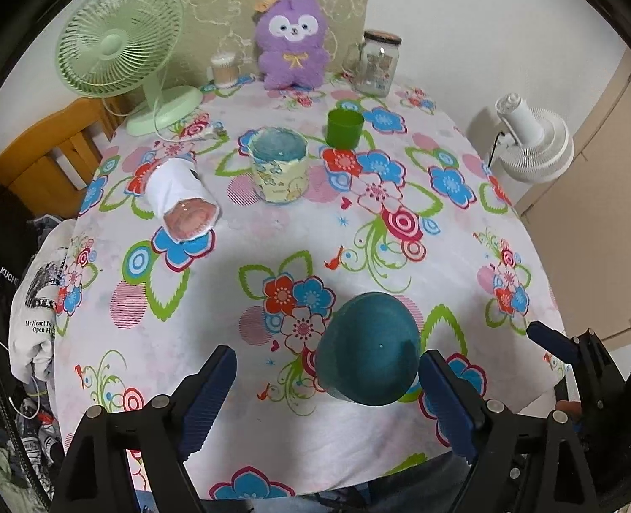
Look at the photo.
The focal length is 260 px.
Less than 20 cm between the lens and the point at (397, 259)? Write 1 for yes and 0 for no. 0
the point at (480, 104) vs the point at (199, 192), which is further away the point at (480, 104)
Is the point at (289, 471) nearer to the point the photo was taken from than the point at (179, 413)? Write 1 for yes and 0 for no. 0
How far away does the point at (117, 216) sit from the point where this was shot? 28.4 cm
